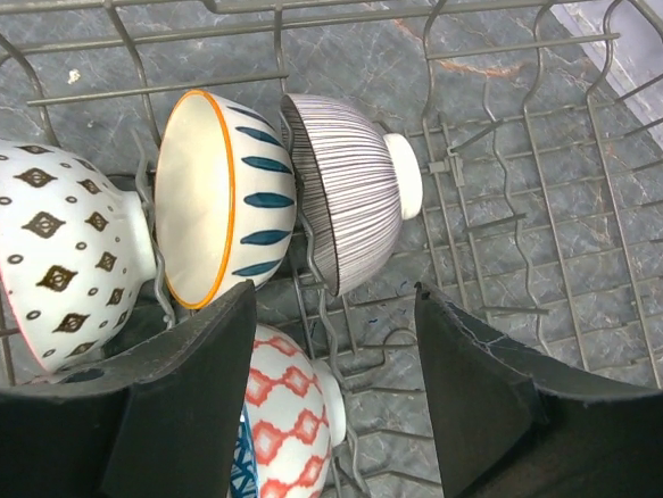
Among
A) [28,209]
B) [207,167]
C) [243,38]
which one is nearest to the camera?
[28,209]

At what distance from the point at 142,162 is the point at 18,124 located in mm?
100

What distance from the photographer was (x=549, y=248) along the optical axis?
1.115 feet

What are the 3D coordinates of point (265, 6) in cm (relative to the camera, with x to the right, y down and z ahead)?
(-3.6, -13.1, 23.9)

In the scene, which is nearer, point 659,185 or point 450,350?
point 450,350

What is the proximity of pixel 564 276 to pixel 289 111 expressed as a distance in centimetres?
24.2

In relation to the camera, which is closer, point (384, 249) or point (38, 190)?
point (38, 190)

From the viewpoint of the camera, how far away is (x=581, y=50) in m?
0.359

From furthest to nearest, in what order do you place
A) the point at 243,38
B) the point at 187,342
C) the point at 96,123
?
1. the point at 243,38
2. the point at 96,123
3. the point at 187,342

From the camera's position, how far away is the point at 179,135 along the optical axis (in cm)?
25.0

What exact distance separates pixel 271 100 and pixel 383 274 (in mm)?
148

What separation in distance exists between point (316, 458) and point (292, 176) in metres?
0.133

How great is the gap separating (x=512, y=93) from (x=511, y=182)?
0.072 m

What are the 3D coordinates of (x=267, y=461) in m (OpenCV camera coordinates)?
(-0.026, 0.088, 0.185)

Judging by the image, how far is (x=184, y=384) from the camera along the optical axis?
80mm

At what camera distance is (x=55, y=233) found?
18.3 cm

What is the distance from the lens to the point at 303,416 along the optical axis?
0.200m

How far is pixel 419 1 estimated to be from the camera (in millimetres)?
342

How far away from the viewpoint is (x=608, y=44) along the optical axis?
0.319m

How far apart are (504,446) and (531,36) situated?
0.375m

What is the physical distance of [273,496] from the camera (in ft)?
0.612

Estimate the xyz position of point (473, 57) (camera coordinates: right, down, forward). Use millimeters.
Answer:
(112, -150, 344)

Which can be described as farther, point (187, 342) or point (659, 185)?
point (659, 185)
